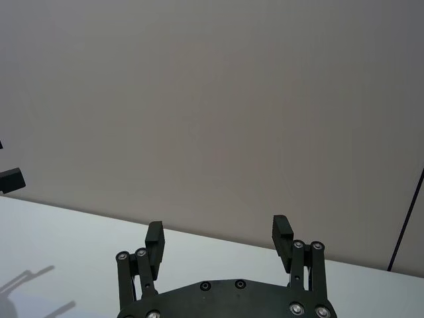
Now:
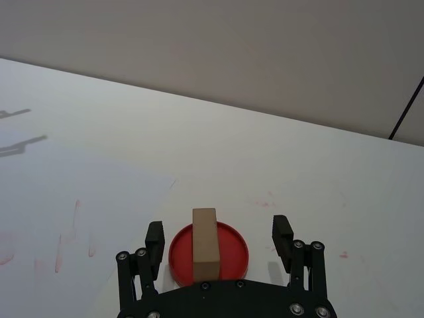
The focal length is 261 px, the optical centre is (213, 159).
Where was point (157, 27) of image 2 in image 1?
[171, 179]
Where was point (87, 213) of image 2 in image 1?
out of view
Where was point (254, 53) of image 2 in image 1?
[258, 201]
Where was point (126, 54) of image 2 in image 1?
[141, 199]
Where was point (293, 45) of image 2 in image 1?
[292, 195]
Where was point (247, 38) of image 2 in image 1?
[251, 190]
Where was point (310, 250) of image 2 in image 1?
on the gripper
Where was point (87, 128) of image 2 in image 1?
[111, 288]
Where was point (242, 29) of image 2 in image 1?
[246, 183]
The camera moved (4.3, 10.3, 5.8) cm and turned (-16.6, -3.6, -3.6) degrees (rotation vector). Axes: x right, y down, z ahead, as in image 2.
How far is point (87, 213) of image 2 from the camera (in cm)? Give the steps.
Match in image 1: out of view, so can't triangulate
Depth: about 25.8 cm
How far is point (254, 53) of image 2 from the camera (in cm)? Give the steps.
Match in image 1: (258, 201)
Lens distortion: small
With the camera's turn undone = (258, 201) rotated by (16.6, 3.6, 3.6) degrees = (275, 128)
Disparity in y = 128 - 53 = 75 px
Pixels from centre = 128 - 159 = -31 px
Depth = (focal length * move down - pixels from centre * move ahead) / disparity = (261 * 10.3 - (-31) * 5.8) / 75 = (2688.3 - (-179.8)) / 75 = 2868.1 / 75 = 38.2 cm
